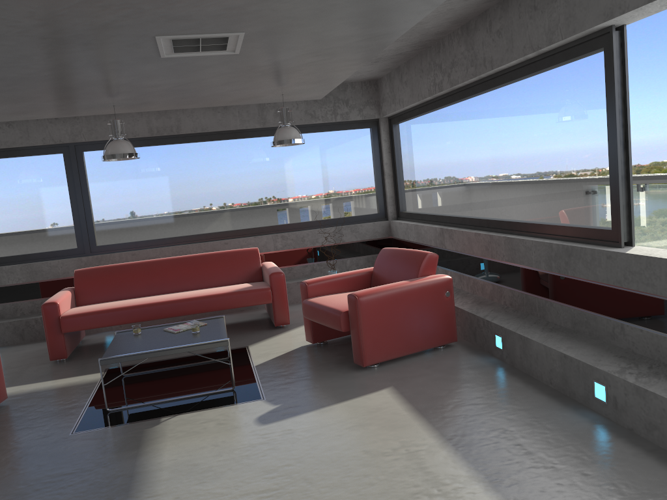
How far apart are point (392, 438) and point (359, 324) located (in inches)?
53.9

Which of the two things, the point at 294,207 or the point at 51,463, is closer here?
the point at 51,463

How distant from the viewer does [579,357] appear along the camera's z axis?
151 inches

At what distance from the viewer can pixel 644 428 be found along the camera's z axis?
10.8 feet

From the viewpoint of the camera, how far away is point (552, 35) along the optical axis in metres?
4.27

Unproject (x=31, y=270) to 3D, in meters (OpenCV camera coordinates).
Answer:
(-3.92, 0.27, 7.49)

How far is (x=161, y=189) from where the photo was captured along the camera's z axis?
26.0ft

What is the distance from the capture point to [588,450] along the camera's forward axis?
321 cm

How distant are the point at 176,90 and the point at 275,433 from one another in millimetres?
3436

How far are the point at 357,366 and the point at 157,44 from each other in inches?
118

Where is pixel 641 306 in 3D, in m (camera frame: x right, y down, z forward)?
(1.99, 0.36, 3.72)

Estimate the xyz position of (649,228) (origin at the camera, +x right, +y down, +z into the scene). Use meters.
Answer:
(3.75, -0.25, 6.86)

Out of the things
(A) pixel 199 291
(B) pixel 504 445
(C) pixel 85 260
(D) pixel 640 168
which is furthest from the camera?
(D) pixel 640 168

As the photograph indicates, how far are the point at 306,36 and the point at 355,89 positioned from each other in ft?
14.2

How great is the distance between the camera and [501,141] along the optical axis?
18.1ft

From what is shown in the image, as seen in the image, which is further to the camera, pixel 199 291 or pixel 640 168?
pixel 640 168

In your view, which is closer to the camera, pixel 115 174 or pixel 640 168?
pixel 115 174

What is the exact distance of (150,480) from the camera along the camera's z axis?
3.38 m

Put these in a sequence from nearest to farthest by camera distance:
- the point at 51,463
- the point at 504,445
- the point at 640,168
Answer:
the point at 504,445 < the point at 51,463 < the point at 640,168

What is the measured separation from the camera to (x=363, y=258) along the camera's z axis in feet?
27.9

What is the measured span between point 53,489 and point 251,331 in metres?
3.39

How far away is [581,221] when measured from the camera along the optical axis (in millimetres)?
4495

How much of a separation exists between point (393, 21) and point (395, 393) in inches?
104
